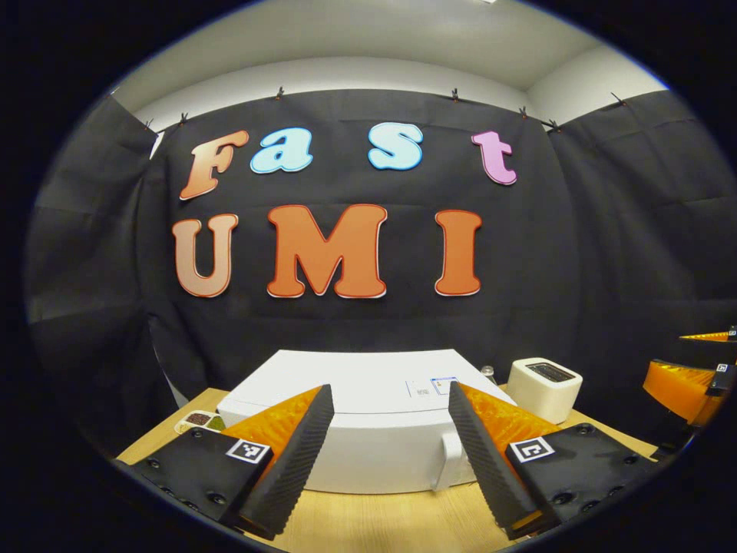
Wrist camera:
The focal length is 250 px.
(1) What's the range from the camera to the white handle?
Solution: about 209mm
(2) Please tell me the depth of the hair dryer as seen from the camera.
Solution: can't see any hair dryer
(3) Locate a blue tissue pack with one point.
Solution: no blue tissue pack in view
